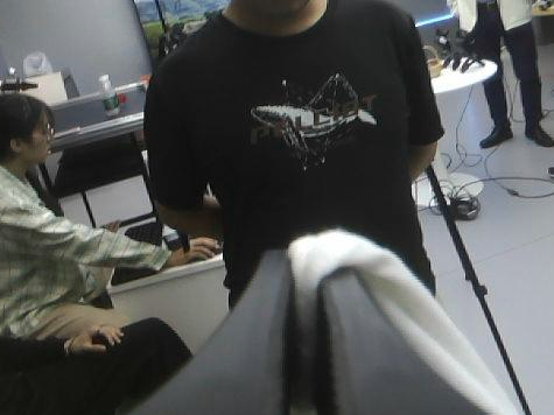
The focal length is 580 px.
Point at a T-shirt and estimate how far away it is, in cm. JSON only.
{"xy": [299, 126], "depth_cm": 67.0}
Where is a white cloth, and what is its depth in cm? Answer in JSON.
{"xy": [332, 258], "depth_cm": 11.0}
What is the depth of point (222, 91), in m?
0.660
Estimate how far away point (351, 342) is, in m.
0.081
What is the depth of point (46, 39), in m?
4.132
